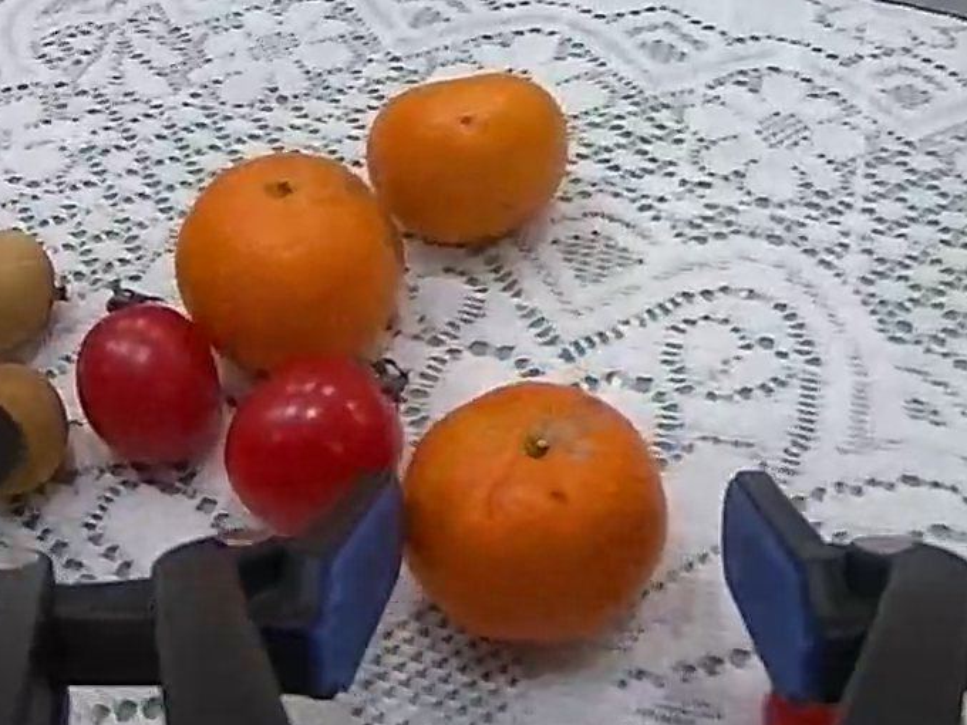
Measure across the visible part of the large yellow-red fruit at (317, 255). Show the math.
Real span ~ 4.6 cm
Edge pixels: (177, 276), (399, 244)
Span in the image = sqrt((399 - 177)**2 + (276 - 244)**2) = 224 px
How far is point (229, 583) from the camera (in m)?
0.092
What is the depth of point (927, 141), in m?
0.297
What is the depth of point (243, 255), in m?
0.200
